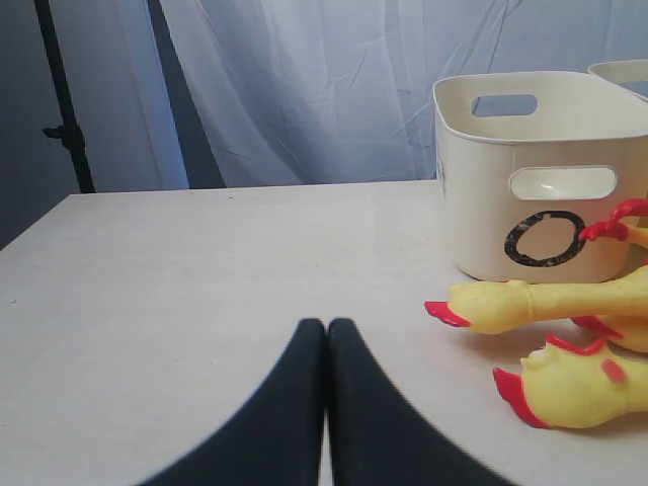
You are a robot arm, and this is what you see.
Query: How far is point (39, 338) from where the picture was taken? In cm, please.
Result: 45.0 centimeters.
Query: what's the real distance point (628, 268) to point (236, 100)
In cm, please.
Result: 68.9 centimeters.
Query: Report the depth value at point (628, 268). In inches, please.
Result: 18.8 inches.
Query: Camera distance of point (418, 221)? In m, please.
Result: 0.593 meters.
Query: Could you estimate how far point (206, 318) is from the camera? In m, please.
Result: 0.459 meters.
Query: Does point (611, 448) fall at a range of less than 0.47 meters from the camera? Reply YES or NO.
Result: YES.
